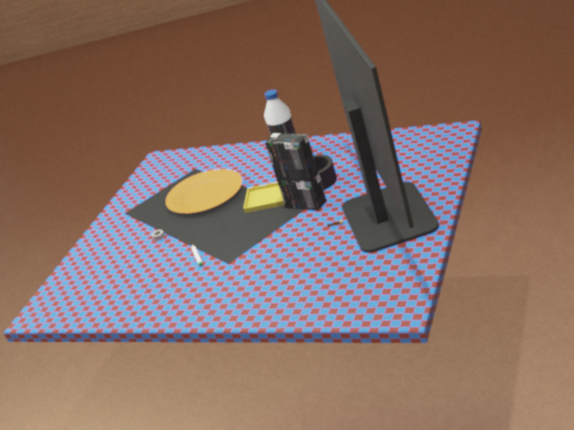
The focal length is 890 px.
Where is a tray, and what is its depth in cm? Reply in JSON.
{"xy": [263, 197], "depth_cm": 211.0}
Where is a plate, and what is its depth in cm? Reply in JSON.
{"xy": [204, 191], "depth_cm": 221.6}
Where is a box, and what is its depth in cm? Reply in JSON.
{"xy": [296, 171], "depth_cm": 195.8}
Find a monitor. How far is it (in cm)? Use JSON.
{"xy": [372, 149], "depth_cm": 176.7}
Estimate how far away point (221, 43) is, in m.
5.032
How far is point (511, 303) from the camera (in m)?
2.506
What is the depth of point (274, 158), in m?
1.968
